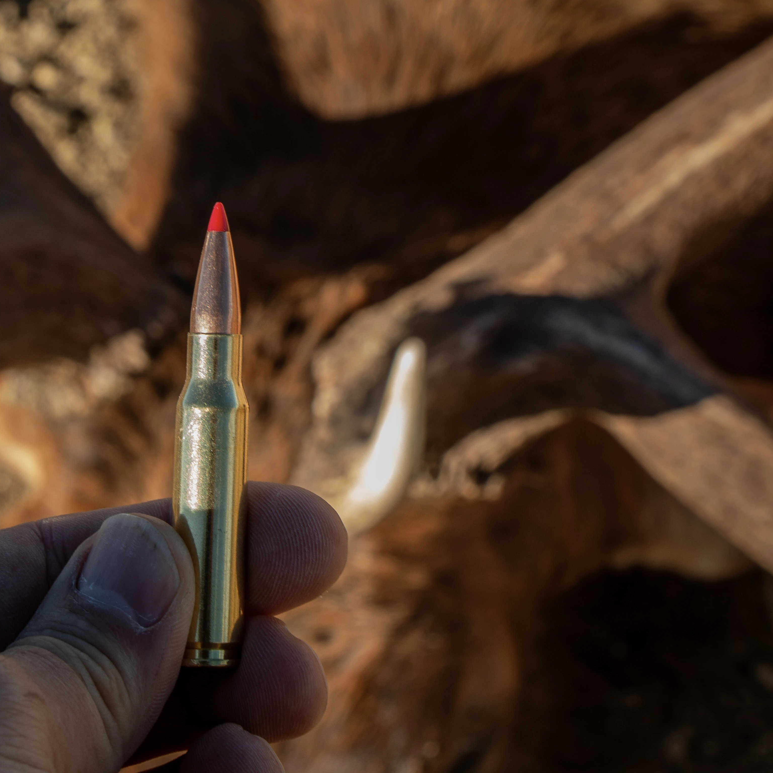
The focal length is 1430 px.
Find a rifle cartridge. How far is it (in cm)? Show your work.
Location: (212, 455)
Edges: (212, 665), (217, 205)
Span in pixels = sqrt((217 - 212)^2 + (665 - 205)^2) = 460 px
Physical span: about 7.1 cm
Depth = focal length * physical span / span in pixels = 1430 * 7.1 / 460 = 22.1 cm
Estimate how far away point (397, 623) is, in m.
0.318
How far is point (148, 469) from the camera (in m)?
0.319
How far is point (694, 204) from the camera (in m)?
0.288
